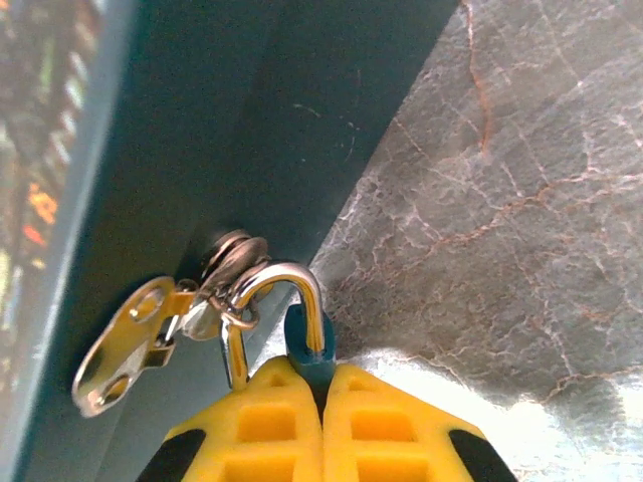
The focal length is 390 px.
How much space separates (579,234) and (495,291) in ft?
0.07

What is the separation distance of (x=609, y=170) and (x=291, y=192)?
2.48 inches

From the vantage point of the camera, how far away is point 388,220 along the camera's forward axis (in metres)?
0.10

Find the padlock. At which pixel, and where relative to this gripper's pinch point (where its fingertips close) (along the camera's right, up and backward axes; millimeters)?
(302, 336), offset (-6, 13, 5)

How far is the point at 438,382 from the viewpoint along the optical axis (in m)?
0.10

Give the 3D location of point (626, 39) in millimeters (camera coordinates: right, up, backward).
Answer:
(56, 37, -73)

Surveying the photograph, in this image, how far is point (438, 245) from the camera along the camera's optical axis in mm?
94

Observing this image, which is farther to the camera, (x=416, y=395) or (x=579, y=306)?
(x=416, y=395)

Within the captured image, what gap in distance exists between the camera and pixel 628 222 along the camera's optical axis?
7.7cm

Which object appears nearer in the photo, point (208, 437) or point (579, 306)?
point (208, 437)

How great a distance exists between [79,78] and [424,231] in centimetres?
7.6

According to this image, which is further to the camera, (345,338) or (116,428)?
(345,338)

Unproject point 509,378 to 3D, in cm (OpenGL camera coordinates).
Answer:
(4.4, -3.3, -9.3)

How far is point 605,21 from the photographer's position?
74 millimetres

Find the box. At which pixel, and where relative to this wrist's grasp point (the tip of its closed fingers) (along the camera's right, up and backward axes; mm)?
(251, 121), offset (-10, 51, 41)

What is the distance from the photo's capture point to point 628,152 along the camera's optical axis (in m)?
0.08

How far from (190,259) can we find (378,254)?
0.06m

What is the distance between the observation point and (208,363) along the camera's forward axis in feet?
0.29

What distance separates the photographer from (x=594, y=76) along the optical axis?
7.6 cm
